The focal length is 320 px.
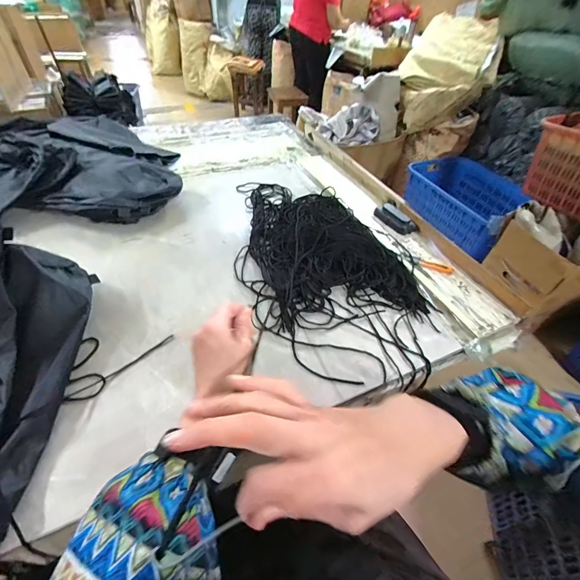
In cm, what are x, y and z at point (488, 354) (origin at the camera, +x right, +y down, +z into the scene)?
(34.8, 11.3, 55.6)

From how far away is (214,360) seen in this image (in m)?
0.314

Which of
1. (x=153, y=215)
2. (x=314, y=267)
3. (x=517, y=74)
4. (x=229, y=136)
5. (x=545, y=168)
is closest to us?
(x=314, y=267)

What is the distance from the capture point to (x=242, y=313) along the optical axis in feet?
1.239

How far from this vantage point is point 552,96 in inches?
61.11

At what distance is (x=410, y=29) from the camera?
205.8 cm

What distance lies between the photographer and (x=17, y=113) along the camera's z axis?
171.5 centimetres

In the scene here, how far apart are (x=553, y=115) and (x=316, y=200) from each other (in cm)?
118.8

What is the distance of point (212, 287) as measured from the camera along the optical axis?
623 mm

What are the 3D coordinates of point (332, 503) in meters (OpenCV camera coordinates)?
(0.024, 0.120, 0.178)

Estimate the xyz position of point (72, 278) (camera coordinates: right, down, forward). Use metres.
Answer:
(-0.362, -0.020, 0.528)

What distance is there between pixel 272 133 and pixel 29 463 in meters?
1.103

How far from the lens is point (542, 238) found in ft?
3.820

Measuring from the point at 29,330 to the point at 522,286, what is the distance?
1.514 metres

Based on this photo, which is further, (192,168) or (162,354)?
(192,168)

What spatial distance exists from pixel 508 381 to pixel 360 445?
0.195 metres

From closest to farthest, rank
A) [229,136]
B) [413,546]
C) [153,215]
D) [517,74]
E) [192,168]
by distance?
[413,546] → [153,215] → [192,168] → [229,136] → [517,74]

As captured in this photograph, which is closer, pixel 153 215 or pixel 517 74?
pixel 153 215

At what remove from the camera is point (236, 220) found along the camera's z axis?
763mm

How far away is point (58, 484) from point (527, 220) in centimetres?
151.2

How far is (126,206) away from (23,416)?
0.447 m

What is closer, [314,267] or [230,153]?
[314,267]

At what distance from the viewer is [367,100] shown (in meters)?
1.716
